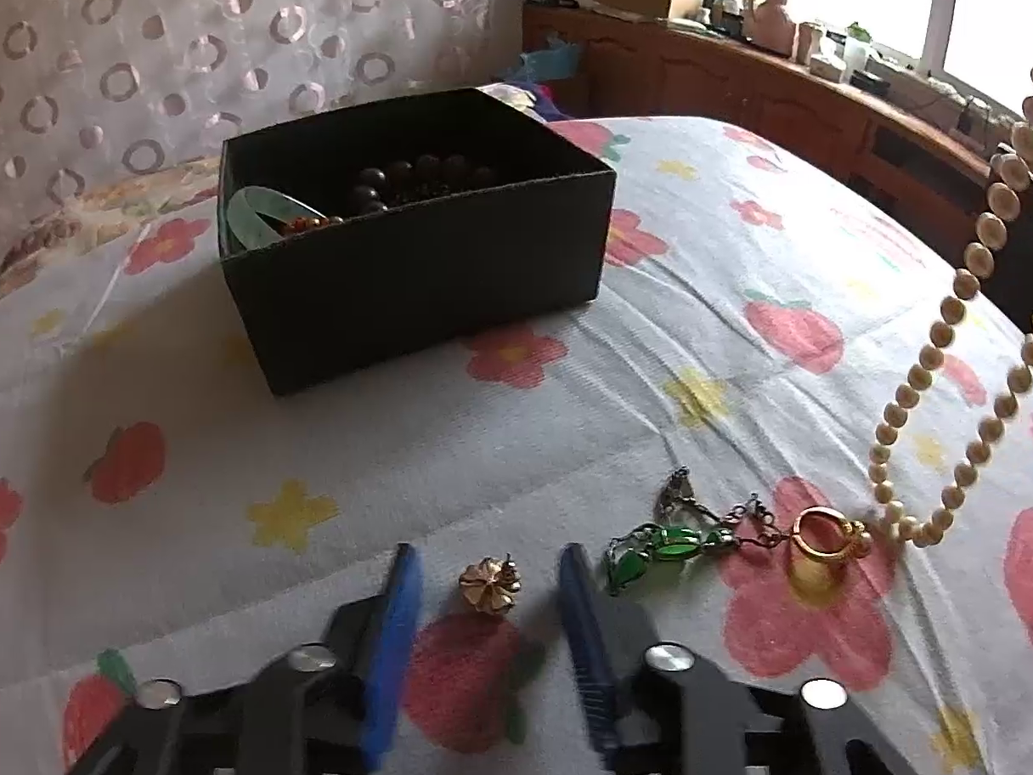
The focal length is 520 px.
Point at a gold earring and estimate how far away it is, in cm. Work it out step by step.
Position in the image: (490, 587)
Endpoints: (459, 585), (521, 585)
Size in pixels = 521 - 459 = 62 px
True size: about 1.5 cm
Distance from the camera = focal length * true size / size in pixels = 520 * 1.5 / 62 = 12.6 cm
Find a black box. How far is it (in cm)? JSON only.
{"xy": [408, 226], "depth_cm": 13.9}
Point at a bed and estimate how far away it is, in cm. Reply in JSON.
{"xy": [408, 447], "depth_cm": 15.3}
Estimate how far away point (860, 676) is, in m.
0.103
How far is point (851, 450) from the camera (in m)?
0.151
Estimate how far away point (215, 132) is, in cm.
149.3
